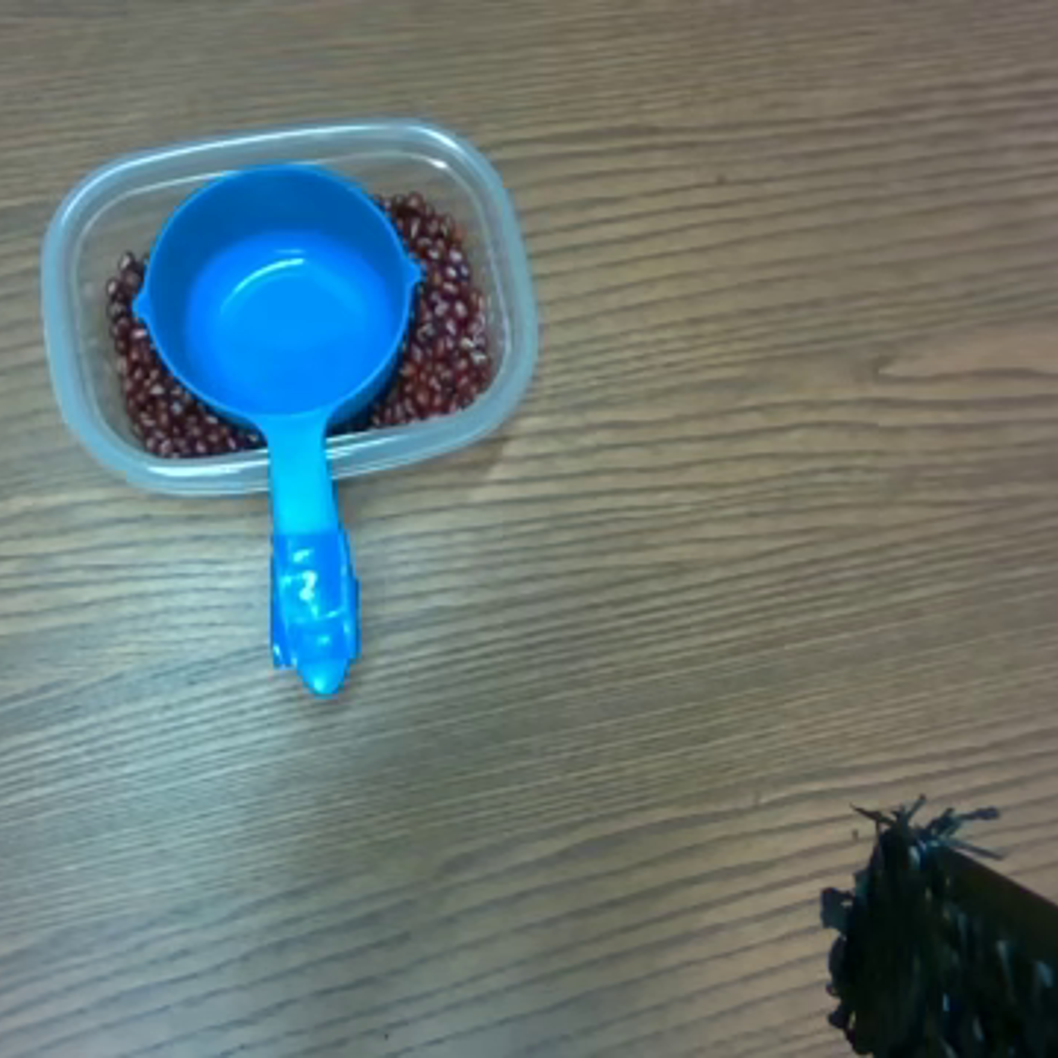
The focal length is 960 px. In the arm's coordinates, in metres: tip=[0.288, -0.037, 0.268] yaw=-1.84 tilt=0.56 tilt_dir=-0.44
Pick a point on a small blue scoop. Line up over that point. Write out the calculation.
Small blue scoop: at (274, 289)
Spot straight below the gripper: (325, 704)
Error right in the image: about -0.023 m
Error up in the image: about 0.154 m
Image right, in the arm's axes = (cos(yaw), sin(yaw)) = (cos(-1.84), sin(-1.84)) = (-0.266, -0.964)
Image up, in the arm's axes = (-sin(yaw), cos(yaw)) = (0.964, -0.266)
Move = error right * image right + error up * image up = -0.023 * (-0.266, -0.964) + 0.154 * (0.964, -0.266) = (0.155, -0.019) m
Goal = tip + move = (0.288, -0.037) + (0.155, -0.019) = (0.443, -0.056) m
Length of the move = sqrt(0.155^2 + (-0.019)^2) = 0.156 m
Lined up already (within 0.02 m)? 0.156 >= 0.02, so no
